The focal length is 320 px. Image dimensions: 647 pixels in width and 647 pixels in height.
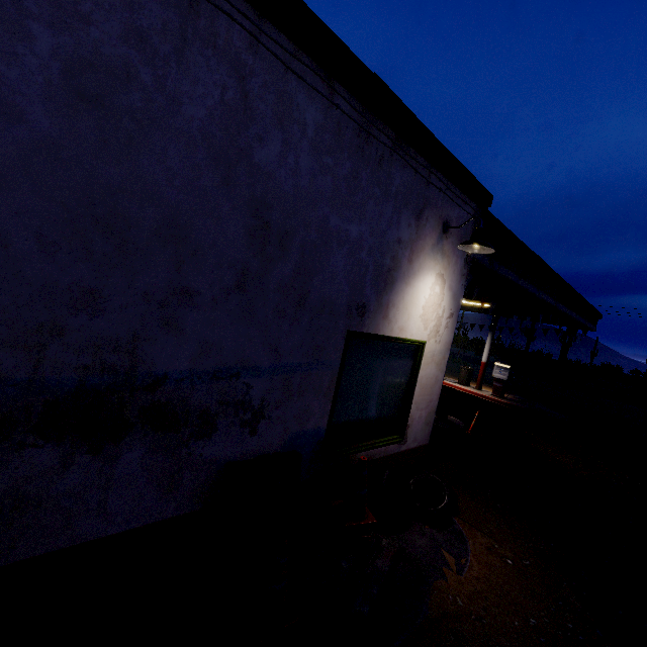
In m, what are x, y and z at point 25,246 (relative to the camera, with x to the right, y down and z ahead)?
(-1.67, -0.43, 1.81)

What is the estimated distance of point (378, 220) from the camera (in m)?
3.70

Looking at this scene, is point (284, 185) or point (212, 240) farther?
point (284, 185)

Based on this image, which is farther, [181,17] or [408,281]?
[408,281]

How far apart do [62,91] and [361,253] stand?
266 cm

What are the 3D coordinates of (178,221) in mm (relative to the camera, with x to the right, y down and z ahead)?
(-1035, -725, 2309)

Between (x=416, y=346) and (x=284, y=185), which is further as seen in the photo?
(x=416, y=346)

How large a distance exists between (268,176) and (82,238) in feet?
4.70

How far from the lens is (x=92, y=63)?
1854mm

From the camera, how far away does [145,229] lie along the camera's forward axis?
2.18 m

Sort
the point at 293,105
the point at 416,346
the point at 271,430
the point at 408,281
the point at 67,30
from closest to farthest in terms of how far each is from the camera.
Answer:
the point at 67,30, the point at 293,105, the point at 271,430, the point at 408,281, the point at 416,346

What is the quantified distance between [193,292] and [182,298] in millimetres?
94

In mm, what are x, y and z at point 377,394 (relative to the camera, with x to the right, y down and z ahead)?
(737, 972, 4410)

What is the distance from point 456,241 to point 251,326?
3.61 metres

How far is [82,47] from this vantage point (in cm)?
181

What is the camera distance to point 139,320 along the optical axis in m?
2.26

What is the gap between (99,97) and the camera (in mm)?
1903

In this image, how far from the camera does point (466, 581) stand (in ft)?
12.2

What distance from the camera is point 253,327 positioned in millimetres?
2873

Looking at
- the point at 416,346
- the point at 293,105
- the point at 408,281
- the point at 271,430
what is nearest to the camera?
the point at 293,105

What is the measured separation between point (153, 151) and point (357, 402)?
3.34 metres

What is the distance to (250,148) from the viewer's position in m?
2.55

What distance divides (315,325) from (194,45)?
236 cm
